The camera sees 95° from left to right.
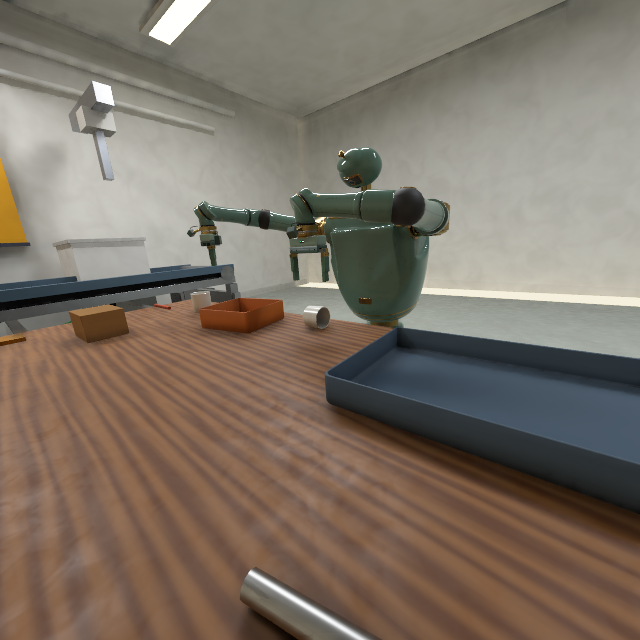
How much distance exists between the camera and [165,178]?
465.9 centimetres

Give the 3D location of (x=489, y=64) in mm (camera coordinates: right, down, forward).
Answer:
(2562, -3862, 4377)

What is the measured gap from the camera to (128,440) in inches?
16.78

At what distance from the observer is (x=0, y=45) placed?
10.544 ft

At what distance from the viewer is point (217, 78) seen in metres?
4.926

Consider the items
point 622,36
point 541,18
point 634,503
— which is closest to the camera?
point 634,503

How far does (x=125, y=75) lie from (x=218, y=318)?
5158 millimetres

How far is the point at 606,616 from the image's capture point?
200mm

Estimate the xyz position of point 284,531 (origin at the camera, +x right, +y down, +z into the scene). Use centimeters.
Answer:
(-3.4, 20.1, 27.5)

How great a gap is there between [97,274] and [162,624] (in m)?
3.846

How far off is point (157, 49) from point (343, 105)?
11.184 feet

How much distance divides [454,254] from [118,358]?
5613 mm

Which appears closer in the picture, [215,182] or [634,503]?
[634,503]

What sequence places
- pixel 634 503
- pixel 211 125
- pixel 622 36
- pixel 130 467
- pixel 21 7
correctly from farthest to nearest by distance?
pixel 211 125, pixel 622 36, pixel 21 7, pixel 130 467, pixel 634 503

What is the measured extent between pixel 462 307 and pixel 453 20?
3921mm

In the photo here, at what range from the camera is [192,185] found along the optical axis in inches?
196.86

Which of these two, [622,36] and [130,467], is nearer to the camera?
[130,467]

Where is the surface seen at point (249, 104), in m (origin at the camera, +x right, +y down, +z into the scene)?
(-1.378, -4.213, 5.662)

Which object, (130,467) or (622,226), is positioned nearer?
(130,467)

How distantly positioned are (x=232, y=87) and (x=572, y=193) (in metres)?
5.820

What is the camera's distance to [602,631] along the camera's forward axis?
19.3 centimetres

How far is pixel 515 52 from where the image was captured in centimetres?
416.6

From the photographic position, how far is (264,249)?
20.844ft
